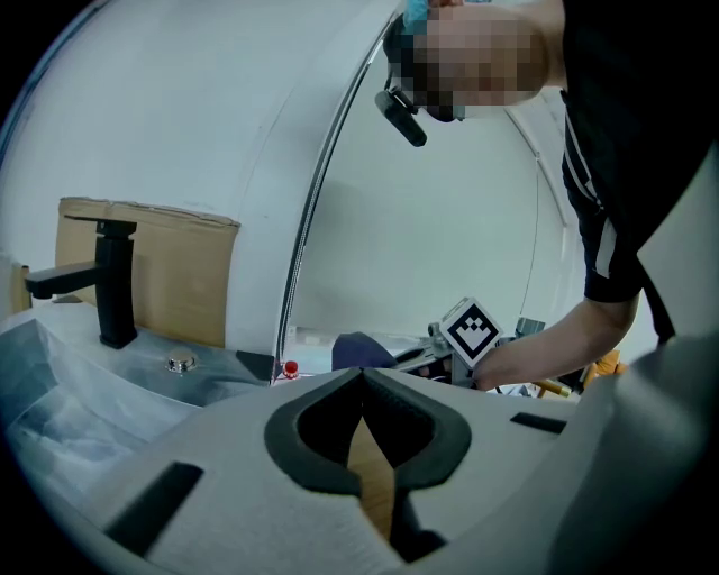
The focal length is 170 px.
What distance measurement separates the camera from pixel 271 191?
241 millimetres

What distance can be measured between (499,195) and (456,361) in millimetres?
1138

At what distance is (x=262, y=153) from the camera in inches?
8.71

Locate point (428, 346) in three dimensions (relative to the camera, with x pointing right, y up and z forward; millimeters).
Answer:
(114, -97, 256)

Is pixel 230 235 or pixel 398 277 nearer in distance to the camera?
pixel 230 235

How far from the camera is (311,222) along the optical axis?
0.474 m

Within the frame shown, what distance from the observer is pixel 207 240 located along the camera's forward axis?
20.7cm

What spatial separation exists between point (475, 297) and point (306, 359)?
94.9cm

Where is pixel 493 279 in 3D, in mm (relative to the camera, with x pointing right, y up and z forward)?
(802, 46, 850)

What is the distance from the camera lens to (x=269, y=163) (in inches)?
9.03

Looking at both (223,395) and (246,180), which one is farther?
(246,180)

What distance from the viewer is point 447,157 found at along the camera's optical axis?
60.5cm

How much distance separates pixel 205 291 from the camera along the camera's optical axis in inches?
8.51

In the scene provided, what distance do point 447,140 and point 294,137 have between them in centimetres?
76.5

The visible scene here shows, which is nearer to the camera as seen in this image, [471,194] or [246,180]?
[246,180]

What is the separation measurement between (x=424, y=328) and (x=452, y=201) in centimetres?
57.5

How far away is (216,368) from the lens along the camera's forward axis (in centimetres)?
17.8

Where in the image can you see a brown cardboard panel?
[169, 275]

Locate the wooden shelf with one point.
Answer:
(370, 466)
